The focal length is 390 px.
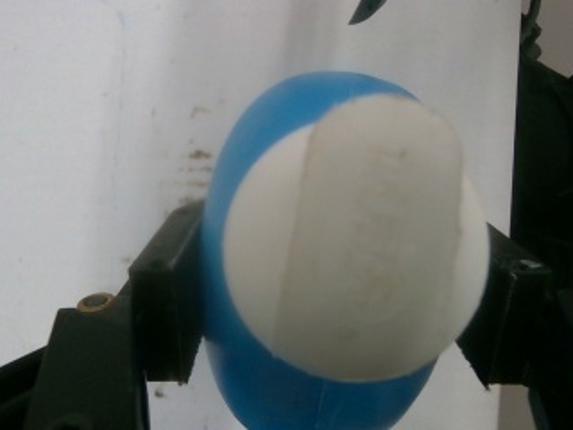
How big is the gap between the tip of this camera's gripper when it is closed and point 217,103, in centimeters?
20.9

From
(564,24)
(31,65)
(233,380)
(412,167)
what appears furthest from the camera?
(564,24)

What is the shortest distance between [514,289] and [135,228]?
0.868 feet

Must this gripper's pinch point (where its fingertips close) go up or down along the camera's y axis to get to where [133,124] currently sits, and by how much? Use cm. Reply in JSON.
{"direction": "up", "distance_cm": 7.5}

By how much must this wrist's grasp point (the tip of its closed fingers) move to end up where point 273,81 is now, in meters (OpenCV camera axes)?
(-0.018, -0.108, 0.180)

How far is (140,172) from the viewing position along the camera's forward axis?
11.36 inches

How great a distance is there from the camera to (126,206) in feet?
0.943

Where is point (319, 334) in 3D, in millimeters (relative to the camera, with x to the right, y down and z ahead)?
(6, 20, 66)

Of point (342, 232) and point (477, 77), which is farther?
point (477, 77)

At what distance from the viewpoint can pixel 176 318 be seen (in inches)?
2.94

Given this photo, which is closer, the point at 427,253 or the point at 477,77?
the point at 427,253

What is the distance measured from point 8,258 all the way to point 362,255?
31.3cm

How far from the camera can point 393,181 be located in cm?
6.1

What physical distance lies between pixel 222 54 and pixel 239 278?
0.264 m

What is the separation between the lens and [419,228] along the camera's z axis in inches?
2.46

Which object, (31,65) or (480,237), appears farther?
(31,65)

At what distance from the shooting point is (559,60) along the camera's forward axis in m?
0.965

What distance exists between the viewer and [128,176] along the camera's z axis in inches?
11.34

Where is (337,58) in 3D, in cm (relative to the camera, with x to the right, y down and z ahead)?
(3.9, -11.9, 29.5)

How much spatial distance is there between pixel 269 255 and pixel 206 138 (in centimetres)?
24.1

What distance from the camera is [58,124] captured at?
28.7cm

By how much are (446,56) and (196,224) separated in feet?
0.923

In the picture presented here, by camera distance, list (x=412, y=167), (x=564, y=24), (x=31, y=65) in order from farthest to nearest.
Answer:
(x=564, y=24)
(x=31, y=65)
(x=412, y=167)

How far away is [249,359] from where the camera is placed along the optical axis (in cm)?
7.8

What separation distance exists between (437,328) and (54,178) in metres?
0.300

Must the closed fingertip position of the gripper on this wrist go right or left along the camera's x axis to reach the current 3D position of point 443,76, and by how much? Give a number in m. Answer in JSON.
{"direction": "right", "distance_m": 0.112}

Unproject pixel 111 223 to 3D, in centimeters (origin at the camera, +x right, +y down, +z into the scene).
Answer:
(-13.0, 0.6, 28.7)
